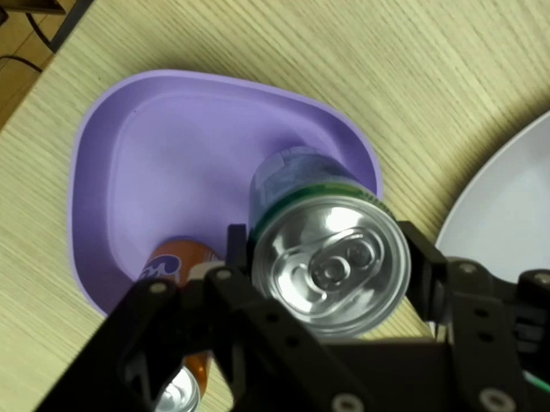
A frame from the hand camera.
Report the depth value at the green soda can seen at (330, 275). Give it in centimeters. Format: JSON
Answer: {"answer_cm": 15.1}
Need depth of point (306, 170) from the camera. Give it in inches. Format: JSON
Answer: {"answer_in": 7.0}
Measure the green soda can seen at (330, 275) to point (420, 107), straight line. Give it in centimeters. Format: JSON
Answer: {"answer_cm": 15.0}
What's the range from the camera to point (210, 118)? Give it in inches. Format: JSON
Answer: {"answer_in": 10.0}
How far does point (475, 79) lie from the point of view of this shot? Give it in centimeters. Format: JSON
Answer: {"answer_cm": 25.1}
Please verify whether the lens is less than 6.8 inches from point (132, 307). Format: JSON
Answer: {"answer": true}
